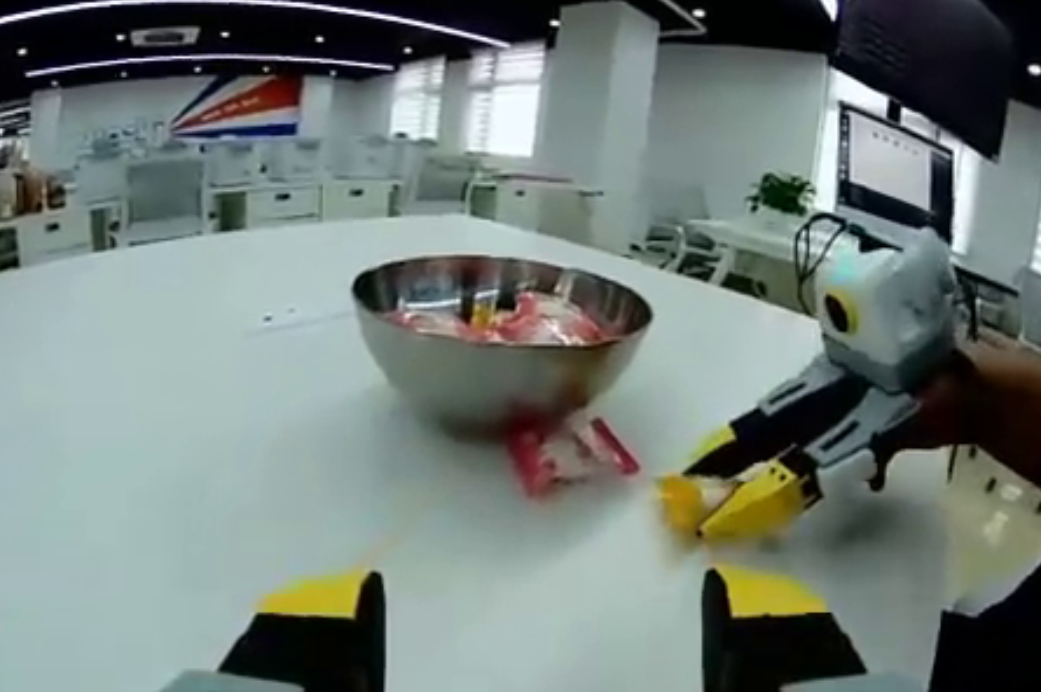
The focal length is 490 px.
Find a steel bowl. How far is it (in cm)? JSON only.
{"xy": [473, 389], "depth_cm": 25.7}
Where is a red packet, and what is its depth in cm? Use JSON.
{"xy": [578, 450], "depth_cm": 28.4}
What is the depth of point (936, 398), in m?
0.212
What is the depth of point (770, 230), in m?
2.413
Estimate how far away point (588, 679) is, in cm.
16.0
